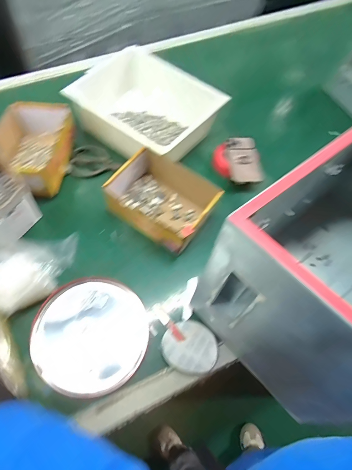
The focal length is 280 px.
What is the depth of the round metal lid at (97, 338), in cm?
60.2
